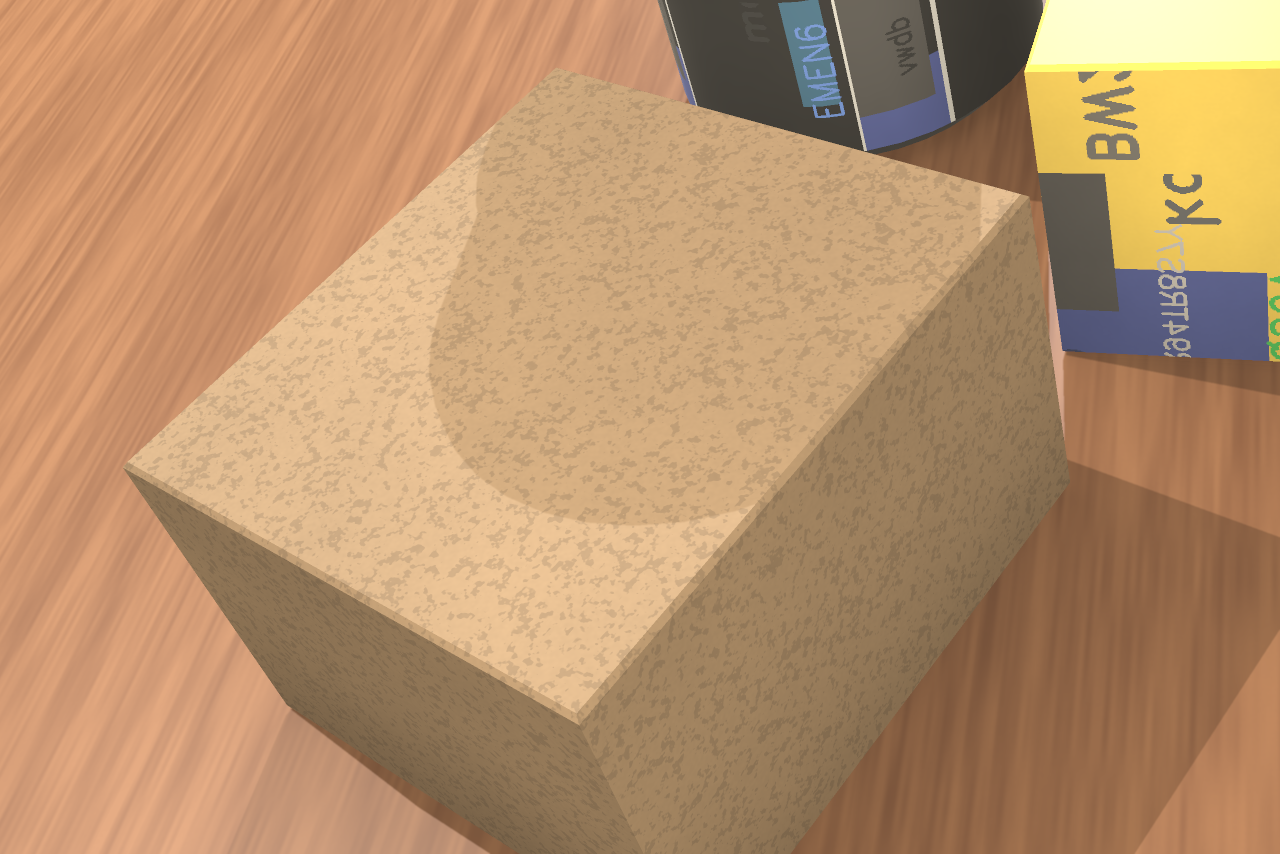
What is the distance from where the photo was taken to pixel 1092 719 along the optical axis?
26.4 cm

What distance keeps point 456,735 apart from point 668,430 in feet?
0.171

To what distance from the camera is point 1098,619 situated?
0.904ft

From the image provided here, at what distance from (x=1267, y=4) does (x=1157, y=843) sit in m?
0.124

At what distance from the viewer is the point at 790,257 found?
255mm

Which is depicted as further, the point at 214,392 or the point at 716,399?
the point at 214,392

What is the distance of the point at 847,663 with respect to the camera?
0.838 ft

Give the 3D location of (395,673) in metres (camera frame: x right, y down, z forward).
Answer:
(-0.033, 0.034, 0.246)

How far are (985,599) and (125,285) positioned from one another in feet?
0.714

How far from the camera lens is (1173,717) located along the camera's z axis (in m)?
0.261

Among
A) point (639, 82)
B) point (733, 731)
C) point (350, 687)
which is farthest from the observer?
point (639, 82)

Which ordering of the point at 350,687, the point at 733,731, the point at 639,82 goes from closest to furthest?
the point at 733,731 < the point at 350,687 < the point at 639,82

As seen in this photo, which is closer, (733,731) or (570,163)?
(733,731)

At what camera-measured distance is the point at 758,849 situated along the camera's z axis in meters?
0.253

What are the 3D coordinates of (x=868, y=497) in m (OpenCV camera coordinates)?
(0.031, 0.010, 0.245)

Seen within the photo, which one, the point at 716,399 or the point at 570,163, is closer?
the point at 716,399

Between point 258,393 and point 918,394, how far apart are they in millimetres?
96

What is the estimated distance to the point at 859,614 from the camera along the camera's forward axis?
0.832 ft

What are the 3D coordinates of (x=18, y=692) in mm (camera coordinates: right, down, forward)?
(-113, 48, 326)

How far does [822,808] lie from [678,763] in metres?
0.043

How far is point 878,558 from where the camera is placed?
0.253 metres

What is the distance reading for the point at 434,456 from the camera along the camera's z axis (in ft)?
0.809

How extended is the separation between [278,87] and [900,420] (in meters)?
0.252
